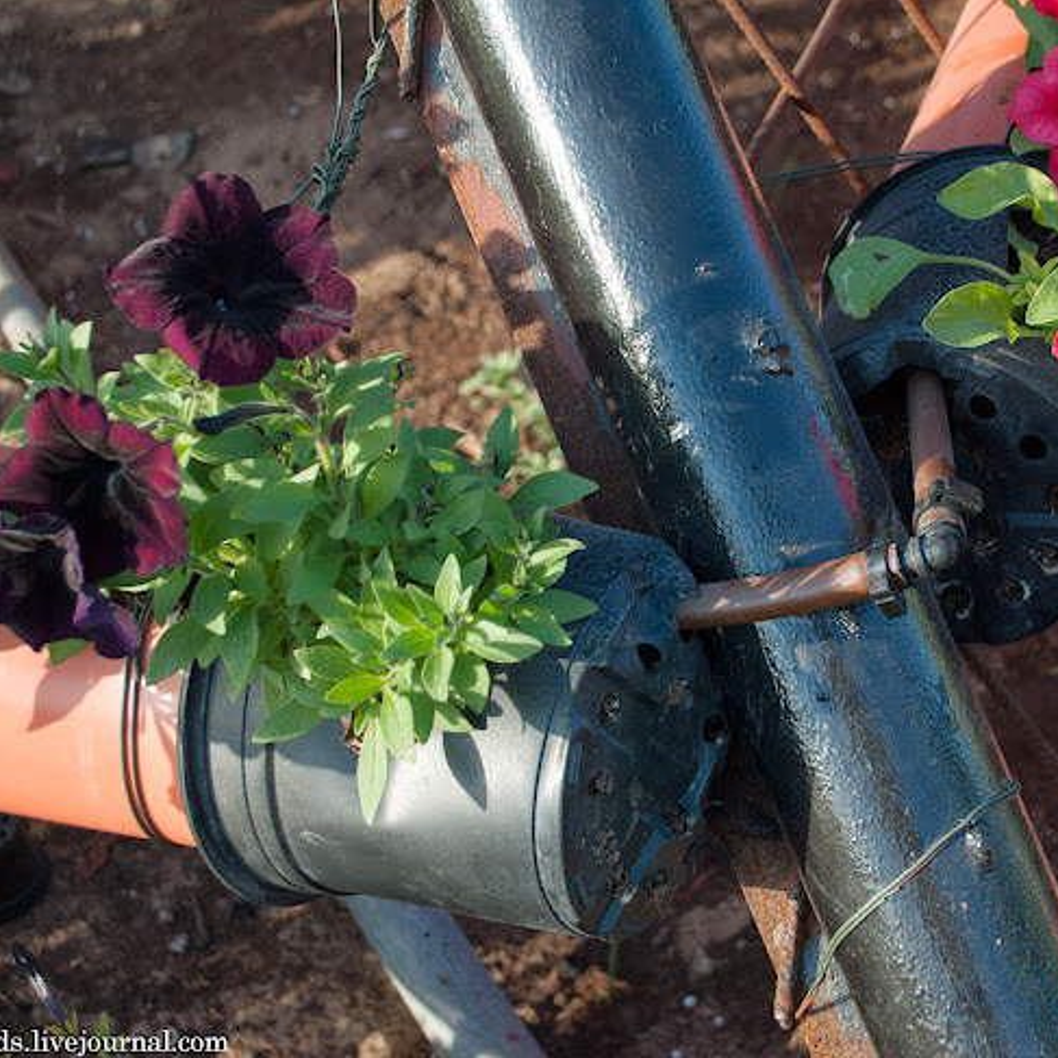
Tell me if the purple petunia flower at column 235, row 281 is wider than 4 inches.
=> No
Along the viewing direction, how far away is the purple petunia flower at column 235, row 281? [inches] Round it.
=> 23 inches
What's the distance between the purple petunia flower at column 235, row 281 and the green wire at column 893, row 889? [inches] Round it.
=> 11 inches
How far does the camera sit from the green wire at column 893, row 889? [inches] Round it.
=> 24 inches
